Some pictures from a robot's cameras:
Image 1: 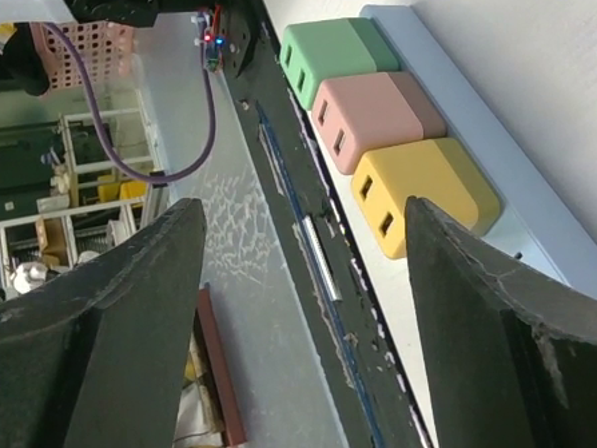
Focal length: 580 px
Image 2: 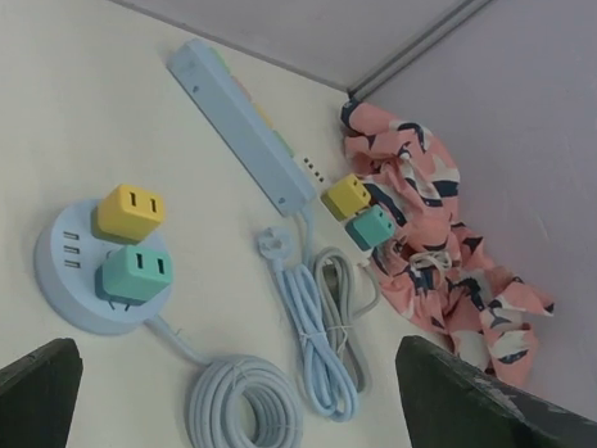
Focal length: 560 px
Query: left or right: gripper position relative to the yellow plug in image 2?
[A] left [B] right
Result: [B] right
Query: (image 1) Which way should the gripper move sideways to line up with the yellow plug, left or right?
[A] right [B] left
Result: [A] right
